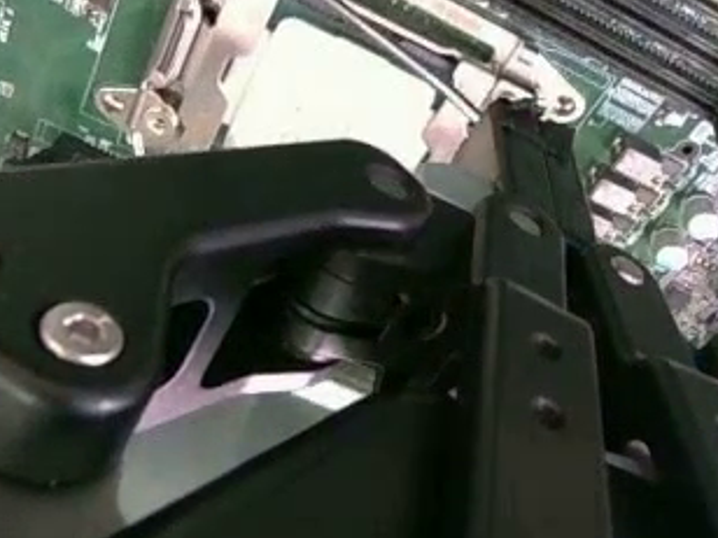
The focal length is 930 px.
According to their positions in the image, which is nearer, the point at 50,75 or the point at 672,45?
the point at 672,45

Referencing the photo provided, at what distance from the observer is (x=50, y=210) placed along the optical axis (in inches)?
3.44

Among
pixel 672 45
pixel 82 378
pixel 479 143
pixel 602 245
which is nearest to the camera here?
pixel 82 378

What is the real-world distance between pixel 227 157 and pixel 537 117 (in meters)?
0.07

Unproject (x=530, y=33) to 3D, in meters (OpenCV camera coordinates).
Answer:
(0.038, -0.052, 0.201)

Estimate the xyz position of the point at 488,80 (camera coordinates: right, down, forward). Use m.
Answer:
(0.029, -0.042, 0.202)

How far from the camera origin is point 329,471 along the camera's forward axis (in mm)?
78

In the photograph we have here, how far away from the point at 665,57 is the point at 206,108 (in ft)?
0.35

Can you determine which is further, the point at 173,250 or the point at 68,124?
the point at 68,124

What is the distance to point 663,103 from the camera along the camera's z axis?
0.676 feet

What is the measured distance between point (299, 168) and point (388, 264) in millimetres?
16

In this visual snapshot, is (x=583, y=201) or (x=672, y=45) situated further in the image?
(x=672, y=45)

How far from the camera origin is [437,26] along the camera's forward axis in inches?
7.89

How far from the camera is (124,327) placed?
80 millimetres

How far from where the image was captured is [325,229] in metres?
0.11

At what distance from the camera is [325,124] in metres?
0.21

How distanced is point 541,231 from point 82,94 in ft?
0.48

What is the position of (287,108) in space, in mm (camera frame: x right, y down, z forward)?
(-16, -37, 214)

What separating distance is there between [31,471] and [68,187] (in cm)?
2.8

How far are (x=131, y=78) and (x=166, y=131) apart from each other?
0.050 ft

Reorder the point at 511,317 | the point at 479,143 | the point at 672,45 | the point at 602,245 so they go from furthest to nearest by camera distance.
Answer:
the point at 672,45 → the point at 479,143 → the point at 602,245 → the point at 511,317

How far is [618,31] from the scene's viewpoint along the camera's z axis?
0.643 feet

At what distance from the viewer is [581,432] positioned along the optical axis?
3.31 inches
